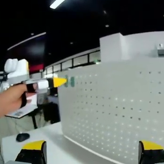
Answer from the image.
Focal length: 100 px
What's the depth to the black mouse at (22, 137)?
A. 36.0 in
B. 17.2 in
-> B
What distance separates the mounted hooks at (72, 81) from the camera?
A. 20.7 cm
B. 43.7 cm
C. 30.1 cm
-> B
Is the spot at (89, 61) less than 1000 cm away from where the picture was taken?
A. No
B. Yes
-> B
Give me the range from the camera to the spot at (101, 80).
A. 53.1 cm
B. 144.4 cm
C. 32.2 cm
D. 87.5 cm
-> C
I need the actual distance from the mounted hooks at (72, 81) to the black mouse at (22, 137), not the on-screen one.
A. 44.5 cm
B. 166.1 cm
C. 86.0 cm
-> A
